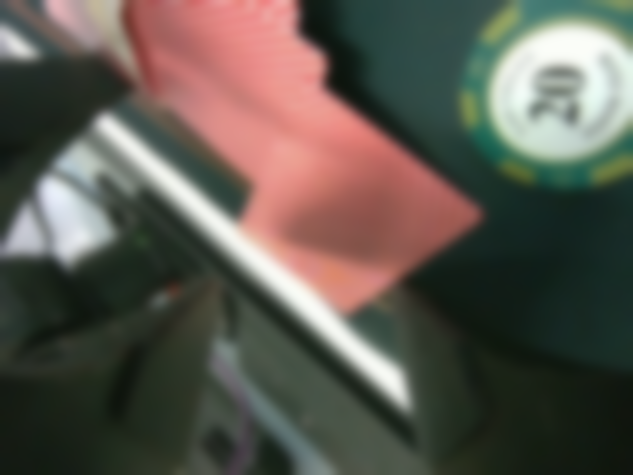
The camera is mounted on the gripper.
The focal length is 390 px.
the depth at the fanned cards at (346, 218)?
In this image, the depth of the fanned cards at (346, 218) is roughly 0.134 m.
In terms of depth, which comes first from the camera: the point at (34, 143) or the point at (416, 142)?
The nearer to the camera, of the point at (34, 143) and the point at (416, 142), is the point at (416, 142).
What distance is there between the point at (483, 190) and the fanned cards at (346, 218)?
The vector from the point at (483, 190) to the fanned cards at (346, 218) has a length of 0.046 m.
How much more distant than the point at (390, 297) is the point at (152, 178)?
Subtracting the depth of the point at (390, 297) from that of the point at (152, 178) gives 0.132 m.
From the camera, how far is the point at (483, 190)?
Seen from the camera, the point at (483, 190) lies at a depth of 0.104 m.
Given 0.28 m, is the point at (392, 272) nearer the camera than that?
yes
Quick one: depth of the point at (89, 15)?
The camera is separated from the point at (89, 15) by 0.159 m.
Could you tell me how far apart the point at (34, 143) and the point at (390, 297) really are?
Measured point to point, the point at (34, 143) and the point at (390, 297) are 0.149 m apart.
